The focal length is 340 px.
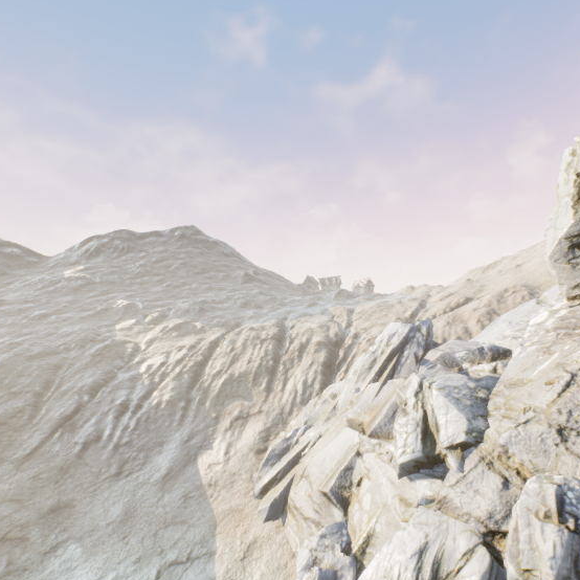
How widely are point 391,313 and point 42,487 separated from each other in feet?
135

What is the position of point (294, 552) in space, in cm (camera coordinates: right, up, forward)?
(24, -1438, 1754)

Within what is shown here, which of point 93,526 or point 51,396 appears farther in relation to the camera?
point 51,396

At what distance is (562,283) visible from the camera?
16.4 m

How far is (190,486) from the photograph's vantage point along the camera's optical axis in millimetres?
24601

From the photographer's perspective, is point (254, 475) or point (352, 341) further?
point (352, 341)

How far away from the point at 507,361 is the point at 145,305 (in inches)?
2522

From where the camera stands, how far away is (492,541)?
11185 millimetres

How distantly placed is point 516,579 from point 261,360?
104 feet

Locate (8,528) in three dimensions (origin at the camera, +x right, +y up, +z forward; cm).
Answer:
(-1875, -1595, 2154)

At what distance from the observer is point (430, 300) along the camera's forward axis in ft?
159

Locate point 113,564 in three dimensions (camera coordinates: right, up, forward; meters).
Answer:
(-10.42, -16.28, 18.93)

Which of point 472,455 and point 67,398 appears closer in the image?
point 472,455

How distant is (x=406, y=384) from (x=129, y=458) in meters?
23.9

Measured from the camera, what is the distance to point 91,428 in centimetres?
3038

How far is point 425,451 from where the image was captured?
603 inches

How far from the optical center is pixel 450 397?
16.2 m

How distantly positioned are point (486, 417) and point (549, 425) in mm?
2709

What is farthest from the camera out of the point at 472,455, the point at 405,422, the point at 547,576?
the point at 405,422

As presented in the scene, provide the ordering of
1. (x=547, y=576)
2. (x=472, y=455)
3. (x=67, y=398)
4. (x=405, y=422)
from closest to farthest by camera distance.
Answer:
(x=547, y=576)
(x=472, y=455)
(x=405, y=422)
(x=67, y=398)

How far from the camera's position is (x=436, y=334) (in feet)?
110

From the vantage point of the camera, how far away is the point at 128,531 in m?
21.3

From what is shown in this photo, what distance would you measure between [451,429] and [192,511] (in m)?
18.2
